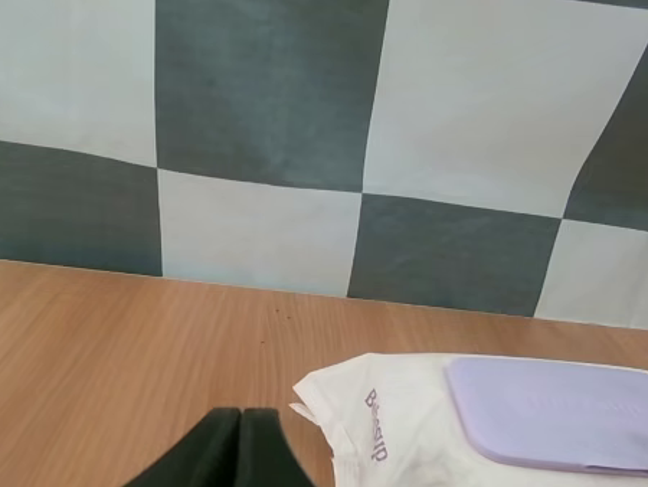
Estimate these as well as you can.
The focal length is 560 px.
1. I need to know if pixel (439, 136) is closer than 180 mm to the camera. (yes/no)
no
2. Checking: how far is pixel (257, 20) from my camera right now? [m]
0.38 m
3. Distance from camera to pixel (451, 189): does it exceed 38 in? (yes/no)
no
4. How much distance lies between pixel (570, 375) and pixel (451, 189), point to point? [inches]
7 in
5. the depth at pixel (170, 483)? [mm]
81 mm
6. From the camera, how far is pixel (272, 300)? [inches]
17 in
